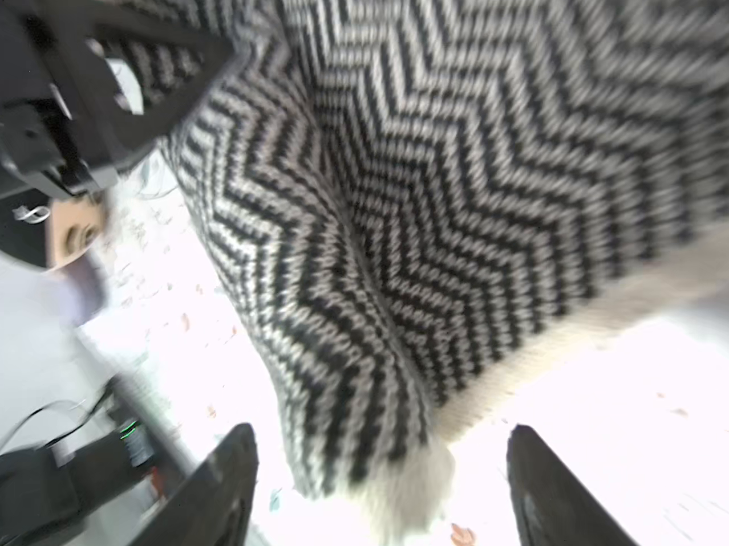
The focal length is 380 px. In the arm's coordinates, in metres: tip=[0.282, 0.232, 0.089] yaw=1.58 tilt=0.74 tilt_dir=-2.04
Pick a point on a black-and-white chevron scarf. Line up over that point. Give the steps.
Black-and-white chevron scarf: pixel (462, 132)
Where the gripper would land: (497, 352)
Gap right in the picture ≈ -0.015 m
Gap up in the picture ≈ 0.077 m
Picture right, in the arm's axes = (cos(yaw), sin(yaw)) = (cos(1.58), sin(1.58)) = (-0.009, 1.000)
Picture up, in the arm's axes = (-sin(yaw), cos(yaw)) = (-1.000, -0.009)
Move = gap right × picture right + gap up × picture up = -0.015 × (-0.009, 1.000) + 0.077 × (-1.000, -0.009) = (-0.077, -0.016) m
Target = tip + move = (0.282, 0.232) + (-0.077, -0.016) = (0.205, 0.216) m
Length of the move = √((-0.077)² + (-0.016)²) = 0.079 m
Lined up already (within 0.02 m)? 0.079 ≥ 0.02, so no
